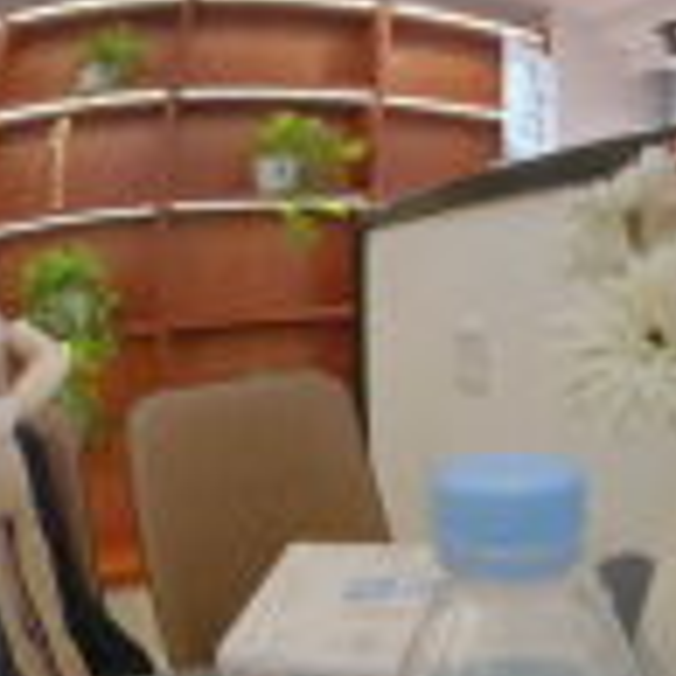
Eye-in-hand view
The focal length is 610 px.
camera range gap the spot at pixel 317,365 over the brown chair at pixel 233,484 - 5 feet.
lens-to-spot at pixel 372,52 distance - 7 feet.
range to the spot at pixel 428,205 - 3 feet.
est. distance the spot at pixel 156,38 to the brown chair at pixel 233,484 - 7 feet.
